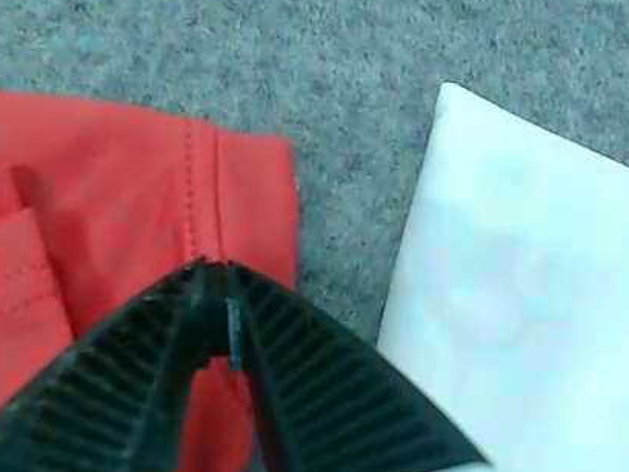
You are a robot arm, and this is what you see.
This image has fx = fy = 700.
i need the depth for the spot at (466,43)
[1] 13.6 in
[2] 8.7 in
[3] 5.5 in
2
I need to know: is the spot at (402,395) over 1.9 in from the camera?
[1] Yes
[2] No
1
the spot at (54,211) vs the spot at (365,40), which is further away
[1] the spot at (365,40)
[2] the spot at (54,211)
1
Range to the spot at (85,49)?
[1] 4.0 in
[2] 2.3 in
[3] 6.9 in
3
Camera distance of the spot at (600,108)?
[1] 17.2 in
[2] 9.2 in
2
